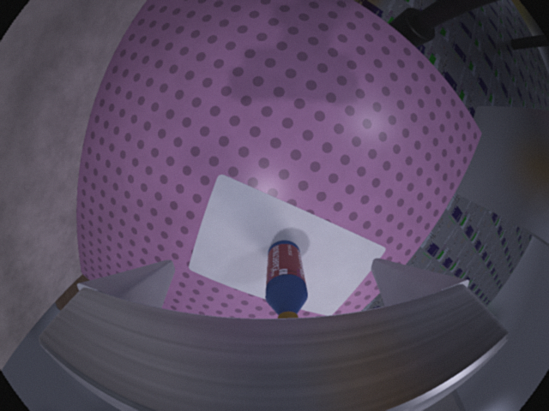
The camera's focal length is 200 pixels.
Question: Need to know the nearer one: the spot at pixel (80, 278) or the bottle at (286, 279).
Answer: The bottle at (286, 279)

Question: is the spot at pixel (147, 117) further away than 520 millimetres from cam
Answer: No

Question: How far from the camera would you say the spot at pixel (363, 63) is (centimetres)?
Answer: Approx. 28.1 centimetres

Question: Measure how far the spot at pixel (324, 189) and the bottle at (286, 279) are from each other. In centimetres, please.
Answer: Approx. 18.1 centimetres

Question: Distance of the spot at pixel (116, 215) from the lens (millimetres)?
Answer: Approx. 390 millimetres

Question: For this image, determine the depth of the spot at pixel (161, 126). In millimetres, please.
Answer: Approx. 324 millimetres

